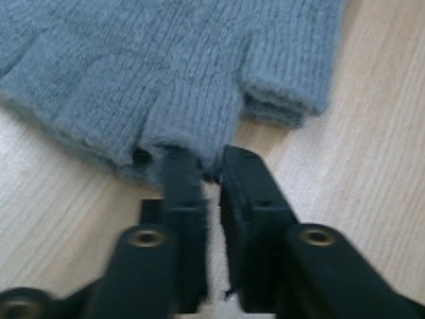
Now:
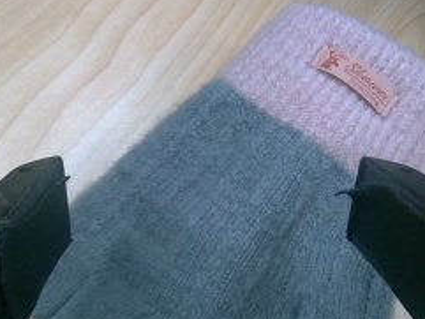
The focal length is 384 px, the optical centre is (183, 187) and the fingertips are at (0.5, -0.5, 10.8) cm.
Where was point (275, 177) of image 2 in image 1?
out of view
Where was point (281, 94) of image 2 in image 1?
out of view
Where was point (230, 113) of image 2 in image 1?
out of view
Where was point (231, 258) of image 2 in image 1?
out of view
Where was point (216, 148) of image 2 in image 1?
out of view
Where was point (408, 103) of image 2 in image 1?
out of view
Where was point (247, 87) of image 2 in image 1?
out of view
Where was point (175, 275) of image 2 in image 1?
[124, 17]
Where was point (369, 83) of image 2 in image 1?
out of view
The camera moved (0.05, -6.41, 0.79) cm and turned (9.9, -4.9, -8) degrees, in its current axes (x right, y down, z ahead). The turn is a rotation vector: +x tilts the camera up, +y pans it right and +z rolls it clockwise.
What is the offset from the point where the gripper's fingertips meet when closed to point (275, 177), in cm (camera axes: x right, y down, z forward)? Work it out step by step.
In image 1: out of view, so can't triangulate
Depth by eye ≈ 12.9 cm
Right of the camera = (x - centre x) × depth / focal length = (275 - 183) × 12.9 / 384 = 3.1 cm
Down from the camera = (y - centre y) × depth / focal length = (177 - 187) × 12.9 / 384 = -0.3 cm
Offset = (right, down, depth) - fingertips = (3.1, -0.3, 12.9) - (0.5, -0.5, 10.8) = (2.6, 0.2, 2.1) cm
Between the fingers? no
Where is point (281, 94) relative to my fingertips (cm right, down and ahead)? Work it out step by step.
In image 1: out of view, so can't triangulate
Depth by eye ≈ 13.1 cm
Right of the camera = (x - centre x) × depth / focal length = (281 - 183) × 13.1 / 384 = 3.3 cm
Down from the camera = (y - centre y) × depth / focal length = (94 - 187) × 13.1 / 384 = -3.2 cm
Offset = (right, down, depth) - fingertips = (3.3, -3.2, 13.1) - (0.5, -0.5, 10.8) = (2.8, -2.7, 2.3) cm
Between the fingers? no
